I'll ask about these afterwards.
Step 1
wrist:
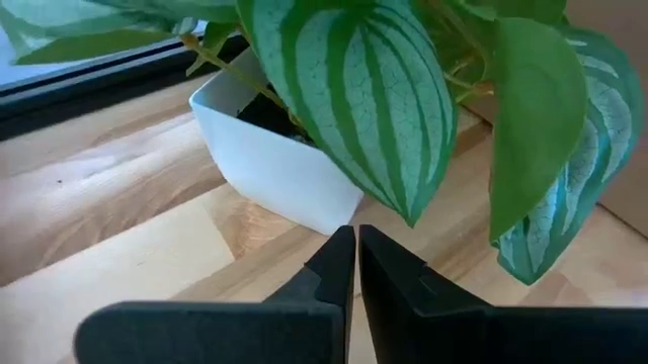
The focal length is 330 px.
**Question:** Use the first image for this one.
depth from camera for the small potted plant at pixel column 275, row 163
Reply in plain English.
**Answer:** The estimated depth of the small potted plant at pixel column 275, row 163 from the camera is 14.3 centimeters.

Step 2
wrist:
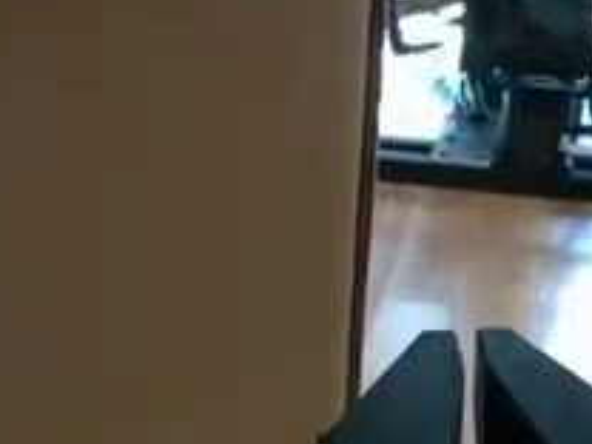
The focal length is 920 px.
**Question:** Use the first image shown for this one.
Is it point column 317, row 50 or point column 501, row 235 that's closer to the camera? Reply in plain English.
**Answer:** Comparing how far point column 317, row 50 and point column 501, row 235 are from the camera, the nearer is point column 317, row 50.

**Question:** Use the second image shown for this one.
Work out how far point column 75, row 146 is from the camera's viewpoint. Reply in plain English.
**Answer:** Point column 75, row 146 appears at a camera distance of 17.1 centimeters.

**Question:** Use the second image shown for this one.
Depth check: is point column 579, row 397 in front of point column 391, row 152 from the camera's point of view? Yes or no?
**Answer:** Yes.

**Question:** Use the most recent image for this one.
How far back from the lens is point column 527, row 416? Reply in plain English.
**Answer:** The camera is separated from point column 527, row 416 by 7.7 centimeters.

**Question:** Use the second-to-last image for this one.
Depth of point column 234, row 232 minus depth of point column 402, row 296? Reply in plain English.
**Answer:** Point column 234, row 232 sits deeper in the scene than point column 402, row 296, by 10.7 centimeters.

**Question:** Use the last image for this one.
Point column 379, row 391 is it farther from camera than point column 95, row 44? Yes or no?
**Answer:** No.

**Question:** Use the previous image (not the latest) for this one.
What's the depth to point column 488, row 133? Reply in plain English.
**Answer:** The depth at point column 488, row 133 is 19.9 centimeters.

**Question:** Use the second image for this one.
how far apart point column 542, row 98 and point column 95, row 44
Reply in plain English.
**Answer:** Point column 542, row 98 and point column 95, row 44 sit about 53.4 centimeters from each other.

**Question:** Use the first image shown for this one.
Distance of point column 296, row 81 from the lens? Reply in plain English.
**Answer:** The distance between the lens and point column 296, row 81 is 6.9 centimeters.

